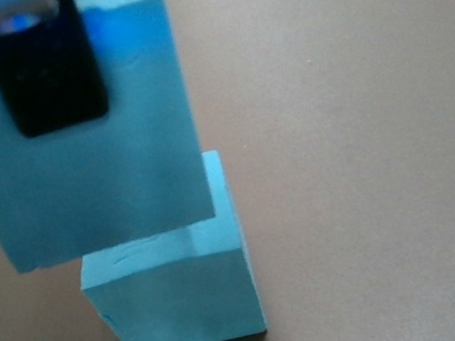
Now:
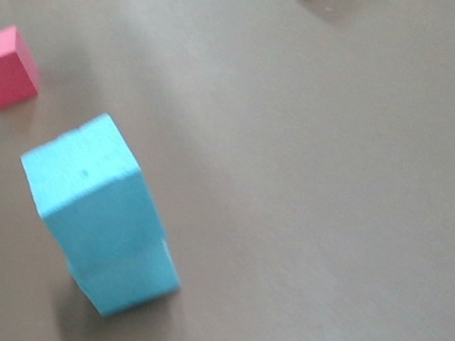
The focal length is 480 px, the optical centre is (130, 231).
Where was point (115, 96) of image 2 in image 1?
[192, 54]
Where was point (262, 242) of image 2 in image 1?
[417, 269]
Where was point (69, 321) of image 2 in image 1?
out of view
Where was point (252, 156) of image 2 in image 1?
[397, 131]
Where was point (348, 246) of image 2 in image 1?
out of view
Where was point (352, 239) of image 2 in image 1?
out of view
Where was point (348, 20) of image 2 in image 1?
out of view
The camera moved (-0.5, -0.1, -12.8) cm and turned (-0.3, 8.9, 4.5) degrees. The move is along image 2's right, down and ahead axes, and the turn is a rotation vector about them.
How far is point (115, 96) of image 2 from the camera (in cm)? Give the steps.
Same point in image 1: (192, 54)
Lens distortion: small
Corrected for the turn = (192, 54) rotated by (0.3, -8.9, -4.5) degrees = (103, 51)
Shift in y = 51 − 96 = -45 px
Pixels from centre = 51 − 231 = -180 px
Depth = (focal length × move down − pixels from centre × move ahead) / shift = (480 × (-0.1) − (-180) × (-12.8)) / (-45) = (-48 − 2304) / (-45) = -2352 / (-45) = 52.3 cm
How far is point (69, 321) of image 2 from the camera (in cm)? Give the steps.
Same point in image 1: out of view, so can't triangulate
Estimated depth ≈ 35.4 cm
